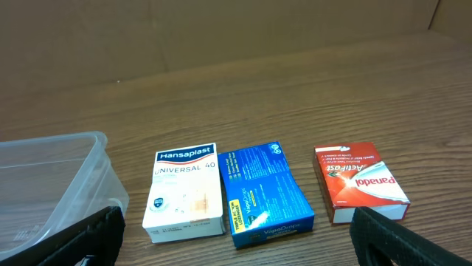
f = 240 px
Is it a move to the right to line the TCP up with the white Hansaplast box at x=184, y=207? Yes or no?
No.

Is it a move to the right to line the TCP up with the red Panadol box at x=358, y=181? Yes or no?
Yes.

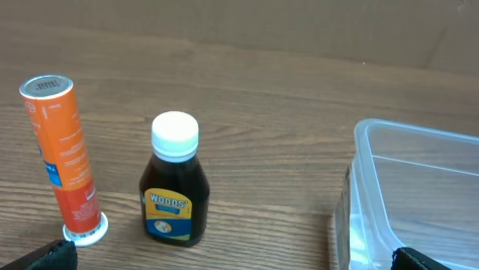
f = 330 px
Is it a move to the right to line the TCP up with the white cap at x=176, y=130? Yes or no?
No.

